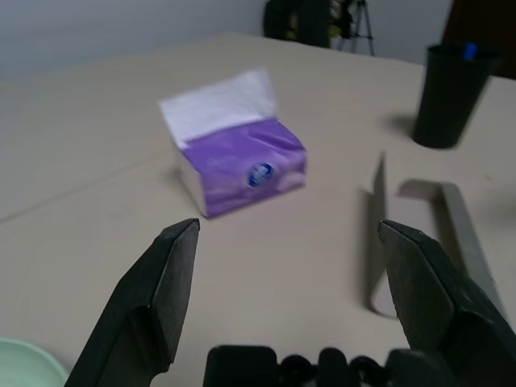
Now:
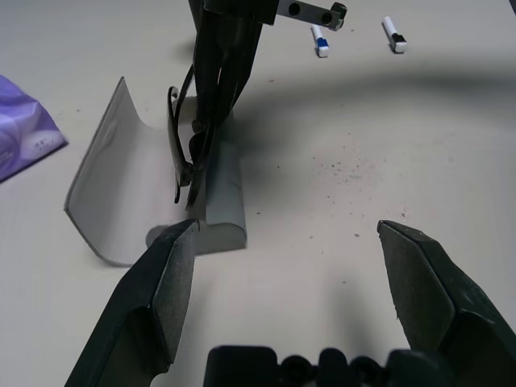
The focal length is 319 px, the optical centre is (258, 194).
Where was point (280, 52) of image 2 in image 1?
[489, 150]
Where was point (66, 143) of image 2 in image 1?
[301, 183]
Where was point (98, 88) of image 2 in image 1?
[318, 140]
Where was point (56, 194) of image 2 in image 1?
[303, 227]
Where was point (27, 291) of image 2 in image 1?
[298, 302]
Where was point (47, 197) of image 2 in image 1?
[296, 227]
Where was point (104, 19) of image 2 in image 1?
[308, 75]
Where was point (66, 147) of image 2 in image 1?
[302, 187]
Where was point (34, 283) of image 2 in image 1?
[302, 297]
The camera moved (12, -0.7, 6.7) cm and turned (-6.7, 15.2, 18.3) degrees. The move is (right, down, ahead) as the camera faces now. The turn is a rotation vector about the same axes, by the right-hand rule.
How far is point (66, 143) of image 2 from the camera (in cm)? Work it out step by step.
Same point in image 1: (301, 183)
Lens distortion: small
Corrected for the turn = (301, 183) rotated by (6.7, -15.2, -18.3) degrees = (205, 146)
Shift in x = 205 - 66 = 139 px
Pixels from centre = 205 - 258 = -53 px
Depth = (focal length × move right - pixels from centre × move ahead) / shift = (319 × 12 - (-53) × 6.7) / 139 = (3828 - (-355.1)) / 139 = 4183.1 / 139 = 30.1 cm
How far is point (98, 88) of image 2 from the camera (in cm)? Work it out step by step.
Same point in image 1: (318, 140)
Lens distortion: small
Corrected for the turn = (318, 140) rotated by (6.7, -15.2, -18.3) degrees = (208, 99)
Shift in x = 208 - 98 = 110 px
Pixels from centre = 208 - 258 = -50 px
Depth = (focal length × move right - pixels from centre × move ahead) / shift = (319 × 12 - (-50) × 6.7) / 110 = (3828 - (-335)) / 110 = 4163 / 110 = 37.8 cm
